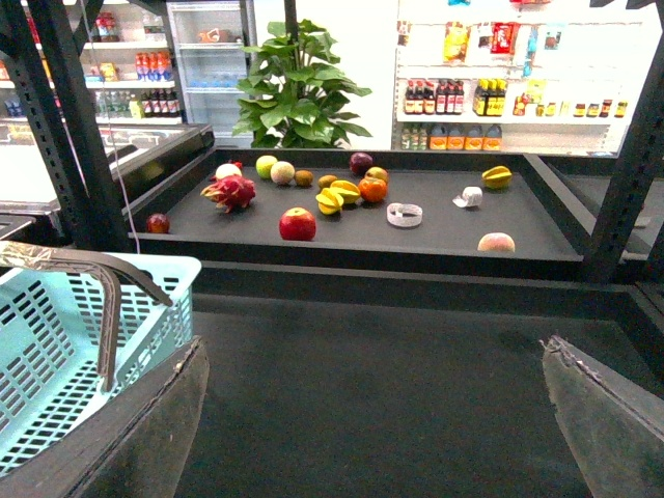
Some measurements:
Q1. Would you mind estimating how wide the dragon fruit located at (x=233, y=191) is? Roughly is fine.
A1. I'd say 0.09 m.

